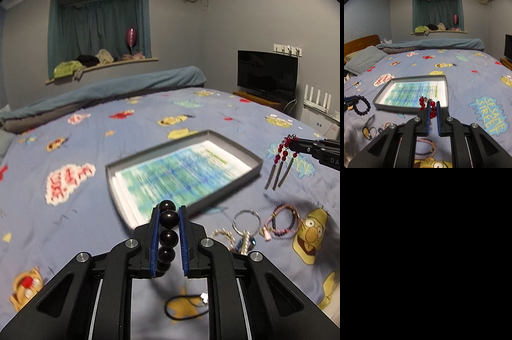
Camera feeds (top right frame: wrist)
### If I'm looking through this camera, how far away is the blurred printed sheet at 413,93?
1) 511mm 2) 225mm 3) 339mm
3

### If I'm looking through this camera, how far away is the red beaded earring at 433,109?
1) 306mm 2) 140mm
2

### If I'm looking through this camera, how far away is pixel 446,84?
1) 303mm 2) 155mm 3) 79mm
1

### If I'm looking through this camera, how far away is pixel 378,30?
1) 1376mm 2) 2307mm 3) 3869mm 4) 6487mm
1

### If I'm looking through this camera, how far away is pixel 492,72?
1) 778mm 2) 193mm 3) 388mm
3

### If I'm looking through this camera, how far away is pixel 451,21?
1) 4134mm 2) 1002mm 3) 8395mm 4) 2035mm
4

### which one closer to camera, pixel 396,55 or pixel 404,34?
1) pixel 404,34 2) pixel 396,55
2

